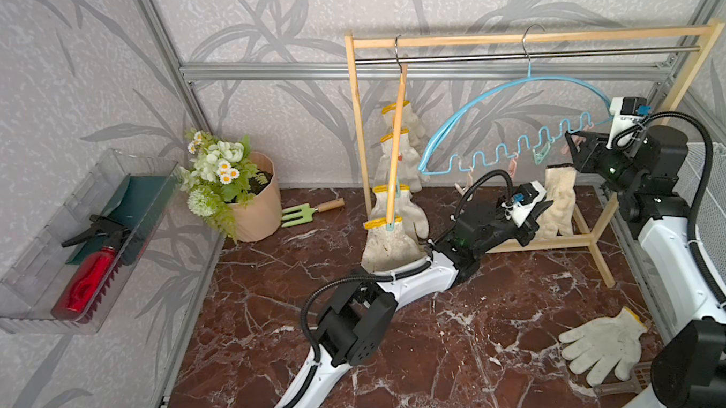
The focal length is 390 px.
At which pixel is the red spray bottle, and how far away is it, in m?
(76, 301), 0.567 m
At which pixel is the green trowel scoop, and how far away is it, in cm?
(124, 230), 67.6 cm
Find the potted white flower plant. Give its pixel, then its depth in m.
(236, 186), 0.887 m
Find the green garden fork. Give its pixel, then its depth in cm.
(303, 213), 116.2 cm
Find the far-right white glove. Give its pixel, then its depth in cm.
(597, 345), 90.7 cm
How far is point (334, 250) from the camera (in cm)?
108.1
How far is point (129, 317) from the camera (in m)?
0.826
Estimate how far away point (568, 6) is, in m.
0.868
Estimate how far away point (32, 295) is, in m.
0.606
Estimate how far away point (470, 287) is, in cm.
100.7
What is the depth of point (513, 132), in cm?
112.6
